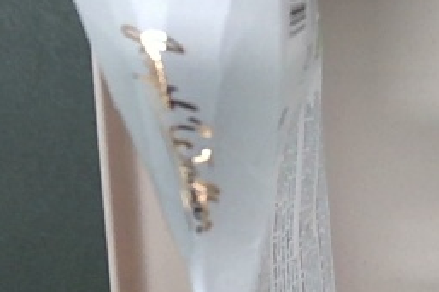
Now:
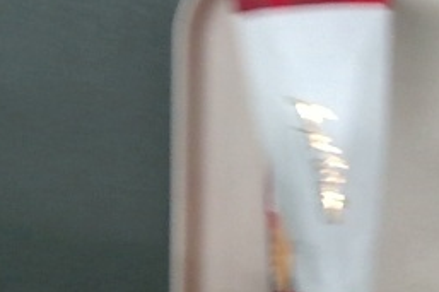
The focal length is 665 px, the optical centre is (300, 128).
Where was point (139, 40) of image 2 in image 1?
[45, 46]
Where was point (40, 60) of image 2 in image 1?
out of view
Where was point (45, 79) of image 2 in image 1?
out of view
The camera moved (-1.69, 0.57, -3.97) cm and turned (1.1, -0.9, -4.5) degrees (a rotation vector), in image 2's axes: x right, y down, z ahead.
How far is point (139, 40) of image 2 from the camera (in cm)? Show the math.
In image 1: (45, 46)
Lens distortion: small
Corrected for the turn = (45, 46) rotated by (-1.1, 0.9, 4.5) degrees = (64, 40)
Parallax in x = 64 - 139 = -75 px
Pixels from centre = 64 - 300 = -236 px
Depth = (focal length * move right - pixels from centre * move ahead) / parallax = (665 * (-1.69) - (-236) * (-3.97)) / (-75) = (-1123.85 - 936.92) / (-75) = -2060.77 / (-75) = 27.5 cm
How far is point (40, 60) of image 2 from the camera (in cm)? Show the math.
In image 1: out of view, so can't triangulate
Depth: about 27.5 cm
